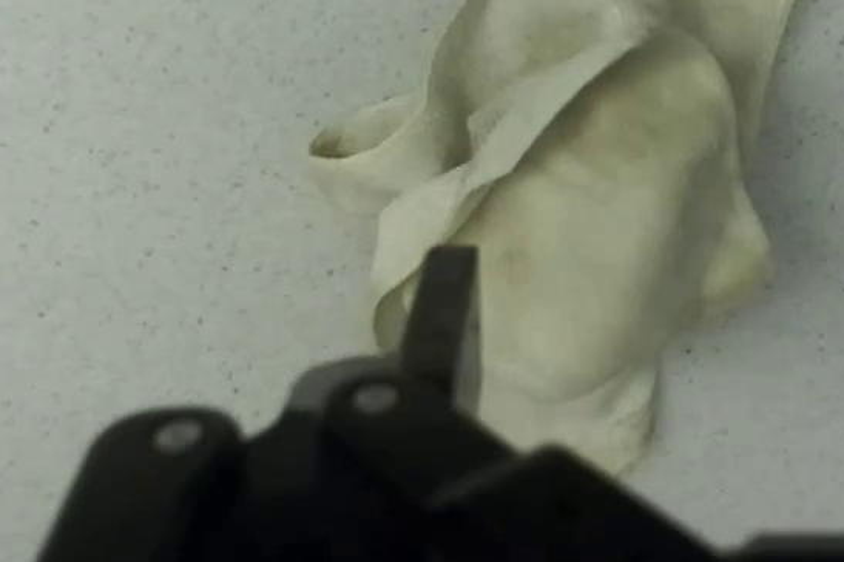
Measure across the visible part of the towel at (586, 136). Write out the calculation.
Real size ≈ 13.7 cm
Edge pixels: (444, 34), (771, 269)
Size in pixels = sqrt((771 - 444)^2 + (269 - 34)^2) = 403 px
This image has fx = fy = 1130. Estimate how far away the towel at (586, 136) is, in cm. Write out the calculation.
Depth = focal length * real size / size in pixels = 1130 * 13.7 / 403 = 38.4 cm
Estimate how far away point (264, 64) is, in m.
0.383
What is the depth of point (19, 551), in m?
0.461
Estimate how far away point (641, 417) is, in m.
0.444
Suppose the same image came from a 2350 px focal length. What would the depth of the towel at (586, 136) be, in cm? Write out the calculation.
Depth = focal length * real size / size in pixels = 2350 * 13.7 / 403 = 79.9 cm
